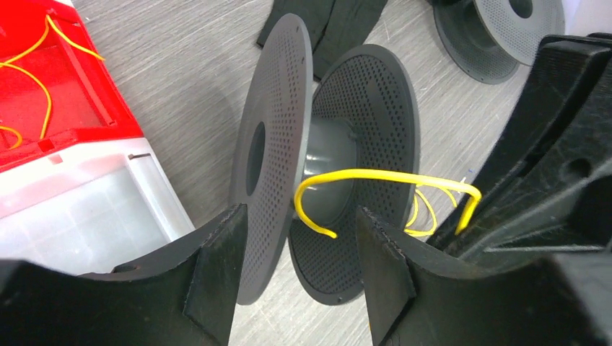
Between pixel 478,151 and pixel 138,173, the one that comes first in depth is pixel 138,173.
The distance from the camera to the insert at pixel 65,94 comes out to 10.6 inches.
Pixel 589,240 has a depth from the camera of 5.2 inches.
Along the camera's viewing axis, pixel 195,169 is 12.1 inches out.
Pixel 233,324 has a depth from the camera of 11.9 inches.
